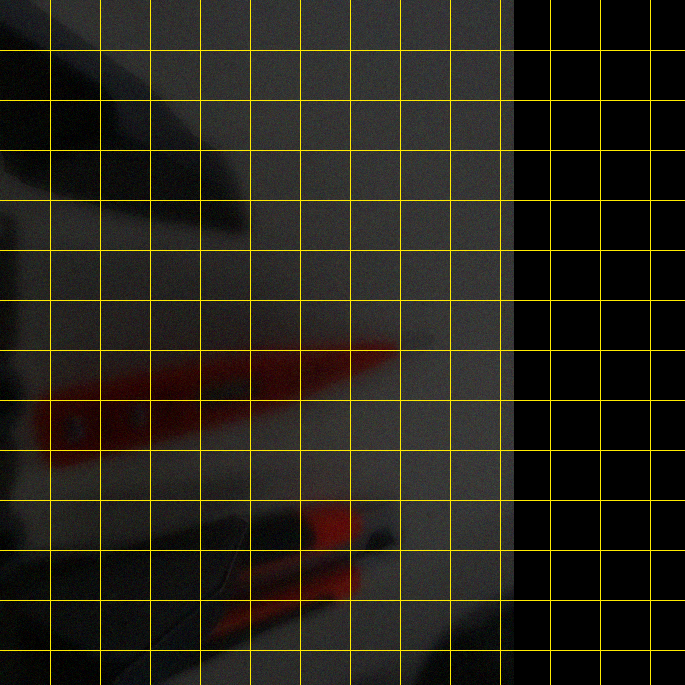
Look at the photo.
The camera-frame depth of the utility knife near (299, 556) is 11.6 centimeters.
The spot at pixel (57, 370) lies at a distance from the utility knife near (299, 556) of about 8.0 centimeters.
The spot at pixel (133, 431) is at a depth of 9.7 centimeters.
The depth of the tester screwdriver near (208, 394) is 10.3 centimeters.
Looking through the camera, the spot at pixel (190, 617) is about 6.9 centimeters away.
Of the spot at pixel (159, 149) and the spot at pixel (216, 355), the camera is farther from the spot at pixel (216, 355).
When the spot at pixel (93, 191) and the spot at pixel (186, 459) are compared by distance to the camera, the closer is the spot at pixel (93, 191).
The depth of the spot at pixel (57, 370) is 9.8 centimeters.
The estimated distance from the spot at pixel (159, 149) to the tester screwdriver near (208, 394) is 5.7 centimeters.
